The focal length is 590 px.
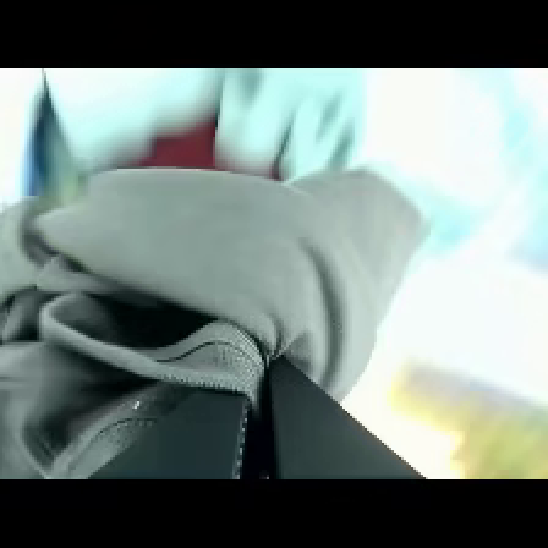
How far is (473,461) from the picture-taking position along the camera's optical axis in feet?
1.426

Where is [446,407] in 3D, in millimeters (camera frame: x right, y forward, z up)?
(143, 440, -93)

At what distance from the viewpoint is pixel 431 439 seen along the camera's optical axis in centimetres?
43.8

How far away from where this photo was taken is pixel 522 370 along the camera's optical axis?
1.447 feet

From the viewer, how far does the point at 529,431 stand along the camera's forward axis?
0.437 meters

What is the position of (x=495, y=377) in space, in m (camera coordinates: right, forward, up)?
(0.180, 0.441, -0.071)

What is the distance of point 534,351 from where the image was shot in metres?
0.440

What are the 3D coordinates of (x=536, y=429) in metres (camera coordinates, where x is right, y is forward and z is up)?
(0.210, 0.437, -0.109)

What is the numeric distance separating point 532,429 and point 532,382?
0.112 feet

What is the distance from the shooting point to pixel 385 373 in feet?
1.437

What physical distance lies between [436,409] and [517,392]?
6.2 cm

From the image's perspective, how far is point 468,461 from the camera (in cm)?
43.5

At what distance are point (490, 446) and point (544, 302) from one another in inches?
4.51

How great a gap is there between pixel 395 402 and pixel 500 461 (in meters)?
0.088

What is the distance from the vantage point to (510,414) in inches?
17.32

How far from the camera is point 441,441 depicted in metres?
0.438
